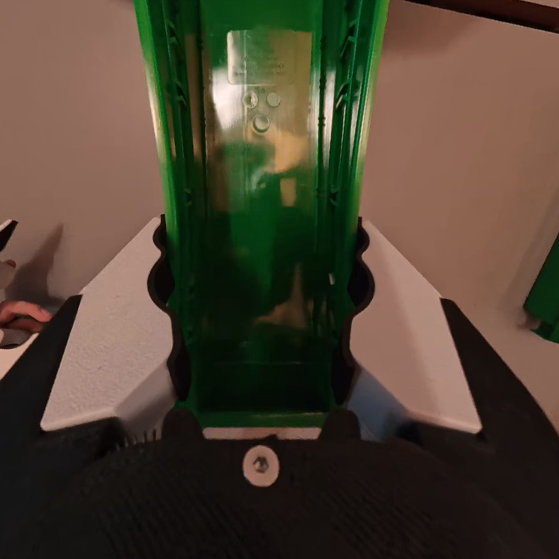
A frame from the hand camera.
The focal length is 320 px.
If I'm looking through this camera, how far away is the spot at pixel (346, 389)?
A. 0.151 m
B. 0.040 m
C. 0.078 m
C

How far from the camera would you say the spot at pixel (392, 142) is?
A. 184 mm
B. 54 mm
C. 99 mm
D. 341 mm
D

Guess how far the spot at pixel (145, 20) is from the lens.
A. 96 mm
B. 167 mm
A

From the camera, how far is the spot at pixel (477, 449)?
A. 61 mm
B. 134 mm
A

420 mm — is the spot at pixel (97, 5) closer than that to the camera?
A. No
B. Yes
B

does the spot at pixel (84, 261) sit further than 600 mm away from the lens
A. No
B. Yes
A

